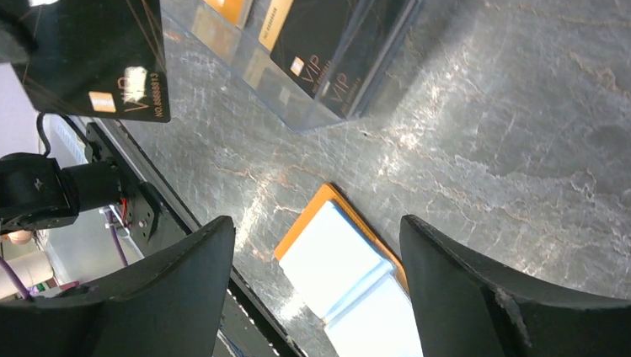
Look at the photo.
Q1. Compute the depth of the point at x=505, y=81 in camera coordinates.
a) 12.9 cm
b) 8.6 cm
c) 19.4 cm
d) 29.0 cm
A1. c

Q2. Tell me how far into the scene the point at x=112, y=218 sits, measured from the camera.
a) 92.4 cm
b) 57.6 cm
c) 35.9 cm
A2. b

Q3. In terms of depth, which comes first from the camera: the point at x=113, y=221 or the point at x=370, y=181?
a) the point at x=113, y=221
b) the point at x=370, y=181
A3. b

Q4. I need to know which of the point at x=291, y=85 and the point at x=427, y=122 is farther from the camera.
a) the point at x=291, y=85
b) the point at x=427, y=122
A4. a

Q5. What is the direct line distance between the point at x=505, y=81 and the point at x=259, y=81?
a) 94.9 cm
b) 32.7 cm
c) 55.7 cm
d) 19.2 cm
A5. d

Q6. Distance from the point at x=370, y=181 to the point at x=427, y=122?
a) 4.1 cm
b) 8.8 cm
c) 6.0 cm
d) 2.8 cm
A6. c

